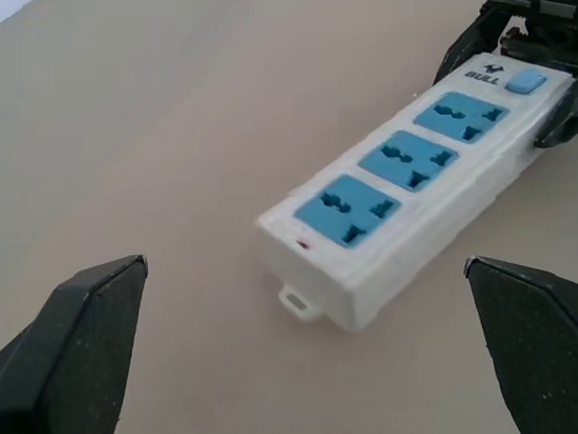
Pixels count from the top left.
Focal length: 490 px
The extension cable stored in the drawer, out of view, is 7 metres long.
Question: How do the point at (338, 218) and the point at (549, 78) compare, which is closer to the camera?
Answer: The point at (338, 218)

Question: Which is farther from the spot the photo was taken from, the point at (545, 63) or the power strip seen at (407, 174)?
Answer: The point at (545, 63)

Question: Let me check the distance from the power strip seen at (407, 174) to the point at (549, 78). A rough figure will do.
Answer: 98 millimeters

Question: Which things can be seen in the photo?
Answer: A white power strip with blue sockets, black gripper fingers at the lower edges, another black gripper at the top right, and a plain beige surface.

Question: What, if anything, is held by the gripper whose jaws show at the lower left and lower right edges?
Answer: It isn't holding anything, as its jaws are apart with nothing gripped between them.

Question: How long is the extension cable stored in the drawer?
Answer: 7 metres

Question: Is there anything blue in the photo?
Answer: Yes, there are blue parts in view.

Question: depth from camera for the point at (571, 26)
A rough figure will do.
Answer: 262 millimeters

